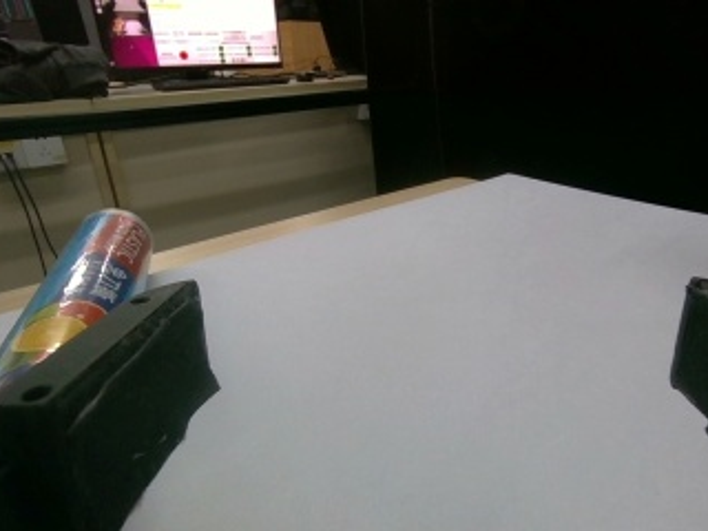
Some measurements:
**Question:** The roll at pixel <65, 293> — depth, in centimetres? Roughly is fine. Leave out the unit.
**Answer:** 29

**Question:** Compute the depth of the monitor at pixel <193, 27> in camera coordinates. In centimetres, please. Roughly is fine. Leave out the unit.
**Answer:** 184

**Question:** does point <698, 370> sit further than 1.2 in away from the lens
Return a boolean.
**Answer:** True

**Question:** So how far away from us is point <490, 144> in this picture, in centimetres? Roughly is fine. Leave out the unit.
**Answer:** 115

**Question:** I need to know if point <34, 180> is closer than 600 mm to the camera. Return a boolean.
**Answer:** False

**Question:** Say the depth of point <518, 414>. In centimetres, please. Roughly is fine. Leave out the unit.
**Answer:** 25

